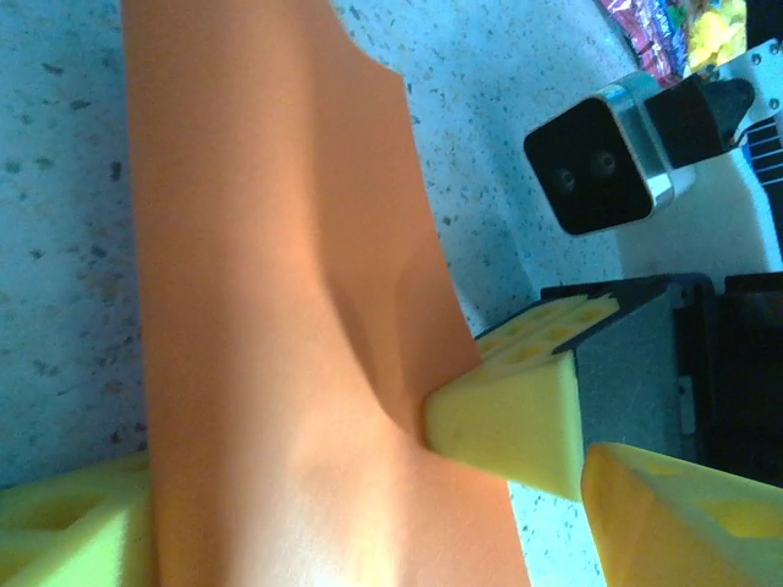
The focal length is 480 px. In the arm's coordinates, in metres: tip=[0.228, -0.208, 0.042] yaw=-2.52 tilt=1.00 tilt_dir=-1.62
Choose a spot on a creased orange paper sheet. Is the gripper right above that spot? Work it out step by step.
Creased orange paper sheet: at (302, 318)
Spot straight below the gripper: (345, 461)
Gap right in the picture ~ -0.013 m
Gap up in the picture ~ 0.030 m
Picture right, in the arm's axes = (cos(yaw), sin(yaw)) = (cos(-2.52), sin(-2.52)) = (-0.813, -0.582)
Picture up, in the arm's axes = (-sin(yaw), cos(yaw)) = (0.582, -0.813)
Move = gap right * picture right + gap up * picture up = -0.013 * (-0.813, -0.582) + 0.030 * (0.582, -0.813) = (0.028, -0.017) m
Target = tip + move = (0.228, -0.208) + (0.028, -0.017) = (0.256, -0.225) m
Distance to move = sqrt(0.028**2 + (-0.017)**2) = 0.033 m
Lined up (within 0.02 m)? 0.033 >= 0.02, so no
